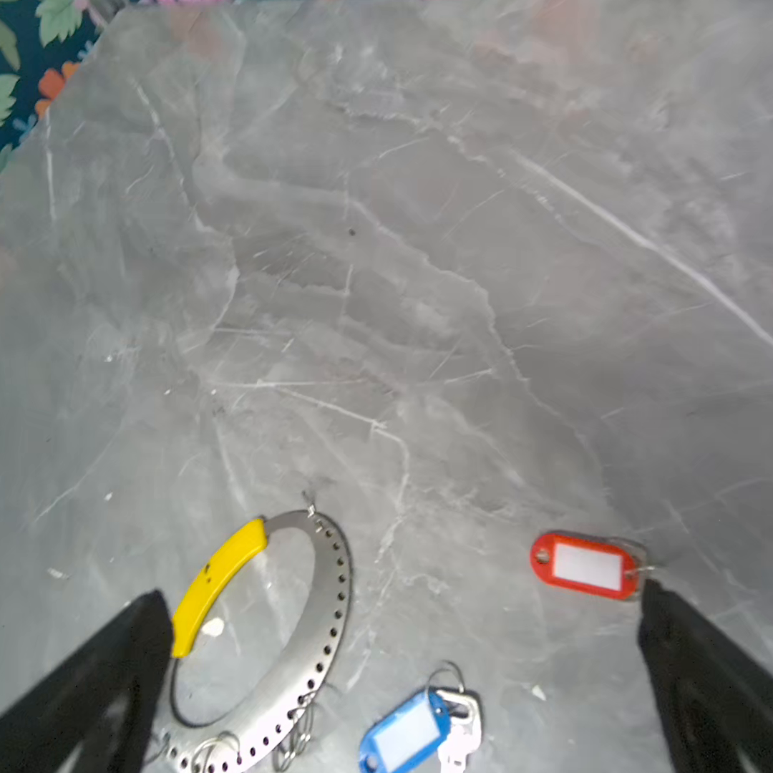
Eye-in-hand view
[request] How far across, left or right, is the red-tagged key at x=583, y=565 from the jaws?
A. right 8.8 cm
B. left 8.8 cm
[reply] A
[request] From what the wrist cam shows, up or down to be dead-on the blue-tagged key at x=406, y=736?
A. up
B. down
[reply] B
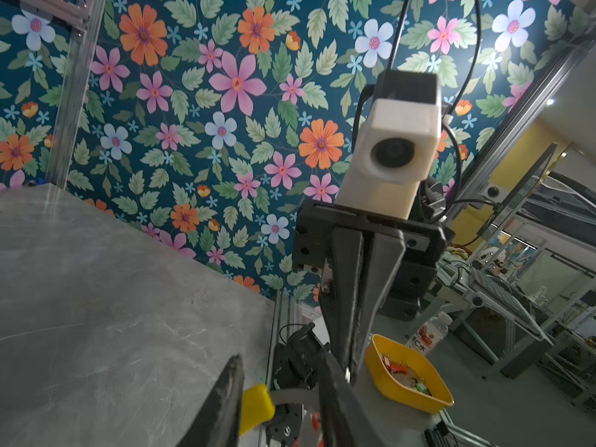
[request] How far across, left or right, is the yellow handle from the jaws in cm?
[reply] left 0.6 cm
